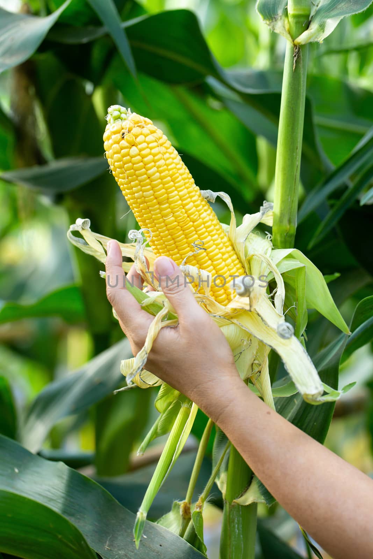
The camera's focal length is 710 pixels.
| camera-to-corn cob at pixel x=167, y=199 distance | 545mm |
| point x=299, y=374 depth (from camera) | 479mm |
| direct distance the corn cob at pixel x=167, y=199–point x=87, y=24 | 338mm |
